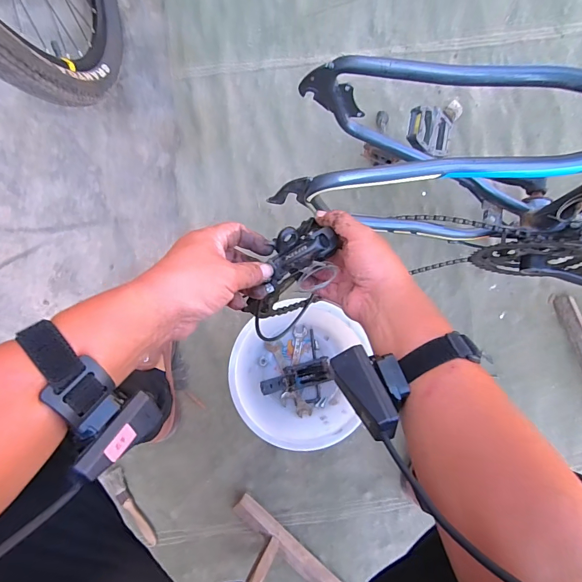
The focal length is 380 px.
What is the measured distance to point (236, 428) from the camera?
2.339ft

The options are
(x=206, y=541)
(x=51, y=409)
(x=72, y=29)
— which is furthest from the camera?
(x=206, y=541)

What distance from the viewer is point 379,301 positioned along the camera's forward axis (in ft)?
1.113

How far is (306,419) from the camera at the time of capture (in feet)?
2.275

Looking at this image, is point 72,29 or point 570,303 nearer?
point 72,29

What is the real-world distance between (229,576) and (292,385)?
1.215ft

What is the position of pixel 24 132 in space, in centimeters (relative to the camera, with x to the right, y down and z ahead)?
(-52.0, -31.0, 73.7)

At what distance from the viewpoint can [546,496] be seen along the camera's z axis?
0.208m

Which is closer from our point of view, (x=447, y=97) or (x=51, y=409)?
(x=51, y=409)

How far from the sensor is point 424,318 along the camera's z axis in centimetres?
31.1

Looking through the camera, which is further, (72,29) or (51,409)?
(72,29)

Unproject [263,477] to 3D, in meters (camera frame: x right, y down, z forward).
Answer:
(-0.051, 0.349, 0.708)

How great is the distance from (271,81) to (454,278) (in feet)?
1.752

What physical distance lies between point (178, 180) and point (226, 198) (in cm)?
10.1

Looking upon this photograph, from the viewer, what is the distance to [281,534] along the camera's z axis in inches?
27.12

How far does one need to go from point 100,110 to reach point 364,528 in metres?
0.926

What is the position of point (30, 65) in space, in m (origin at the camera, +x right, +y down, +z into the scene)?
(-0.308, -0.267, 0.446)

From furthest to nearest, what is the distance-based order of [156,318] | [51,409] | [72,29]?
1. [72,29]
2. [156,318]
3. [51,409]

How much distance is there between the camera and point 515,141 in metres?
0.759

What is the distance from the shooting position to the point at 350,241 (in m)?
0.358

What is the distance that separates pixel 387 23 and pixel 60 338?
2.783ft

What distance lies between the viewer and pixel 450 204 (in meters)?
0.759

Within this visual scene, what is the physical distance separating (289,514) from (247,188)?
62.9 centimetres
